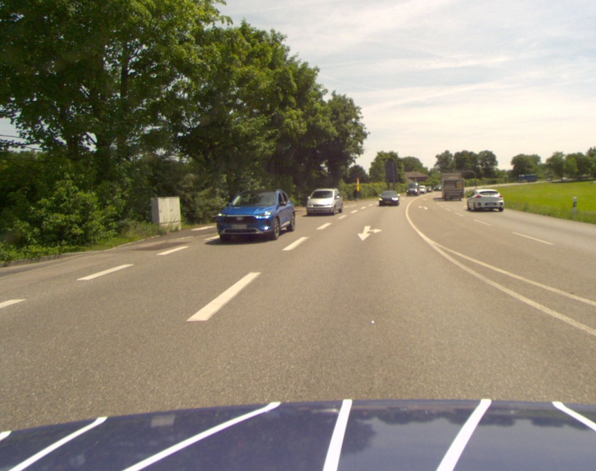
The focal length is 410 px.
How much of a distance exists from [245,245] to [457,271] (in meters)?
7.19

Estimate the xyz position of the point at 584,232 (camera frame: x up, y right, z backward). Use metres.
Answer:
(0.08, 9.98, -13.11)

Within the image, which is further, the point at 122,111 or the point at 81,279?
the point at 122,111

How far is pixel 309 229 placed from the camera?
17.7 metres

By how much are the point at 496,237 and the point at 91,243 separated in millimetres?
12767

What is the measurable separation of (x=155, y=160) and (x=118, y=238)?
4.47m

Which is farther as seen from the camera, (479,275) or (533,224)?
(533,224)

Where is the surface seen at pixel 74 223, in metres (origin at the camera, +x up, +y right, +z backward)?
(0.42, -6.43, -13.01)

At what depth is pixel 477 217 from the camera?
818 inches

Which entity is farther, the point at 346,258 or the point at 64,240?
the point at 64,240

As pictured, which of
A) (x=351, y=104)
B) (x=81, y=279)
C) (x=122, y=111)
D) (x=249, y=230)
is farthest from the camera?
(x=351, y=104)

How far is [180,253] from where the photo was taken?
12275 millimetres

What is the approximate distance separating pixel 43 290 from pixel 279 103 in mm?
18714

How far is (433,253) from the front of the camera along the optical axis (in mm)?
10120

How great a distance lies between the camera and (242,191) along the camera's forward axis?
22.9 meters

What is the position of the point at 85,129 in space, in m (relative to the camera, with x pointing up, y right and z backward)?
(3.48, -6.74, -13.94)

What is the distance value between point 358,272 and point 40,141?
11096mm

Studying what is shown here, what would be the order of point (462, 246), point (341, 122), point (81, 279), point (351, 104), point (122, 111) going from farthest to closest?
1. point (351, 104)
2. point (341, 122)
3. point (122, 111)
4. point (462, 246)
5. point (81, 279)

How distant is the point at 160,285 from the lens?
8.12 meters

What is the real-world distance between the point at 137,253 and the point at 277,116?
1575 cm

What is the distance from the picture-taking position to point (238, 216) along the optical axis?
507 inches

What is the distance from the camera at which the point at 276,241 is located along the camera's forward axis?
13419 mm

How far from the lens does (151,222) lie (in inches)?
642
